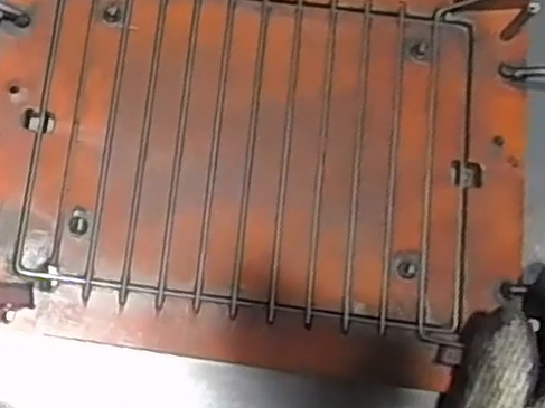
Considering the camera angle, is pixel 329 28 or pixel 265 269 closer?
pixel 265 269

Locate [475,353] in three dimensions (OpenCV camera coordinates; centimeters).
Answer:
(9.4, 7.4, 39.3)

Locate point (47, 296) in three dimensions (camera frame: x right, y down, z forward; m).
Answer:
(-0.123, 0.051, 0.394)

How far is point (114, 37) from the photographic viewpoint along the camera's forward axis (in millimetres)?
440

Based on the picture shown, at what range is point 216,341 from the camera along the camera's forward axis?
0.407 m

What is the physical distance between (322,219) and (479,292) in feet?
0.304

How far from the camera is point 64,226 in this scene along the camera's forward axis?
405 millimetres

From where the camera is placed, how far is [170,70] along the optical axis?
442mm

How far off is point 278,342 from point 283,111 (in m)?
0.133

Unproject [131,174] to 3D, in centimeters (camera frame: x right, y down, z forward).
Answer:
(-8.1, -1.6, 42.1)

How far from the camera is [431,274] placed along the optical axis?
441 millimetres

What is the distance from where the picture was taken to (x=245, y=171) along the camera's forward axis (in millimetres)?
436

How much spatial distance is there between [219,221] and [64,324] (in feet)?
0.341

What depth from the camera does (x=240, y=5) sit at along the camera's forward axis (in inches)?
18.15

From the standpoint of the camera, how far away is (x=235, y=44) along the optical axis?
45.5 cm

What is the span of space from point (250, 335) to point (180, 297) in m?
0.042

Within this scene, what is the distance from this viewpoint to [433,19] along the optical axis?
48.3cm

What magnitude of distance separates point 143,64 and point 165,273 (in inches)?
4.92
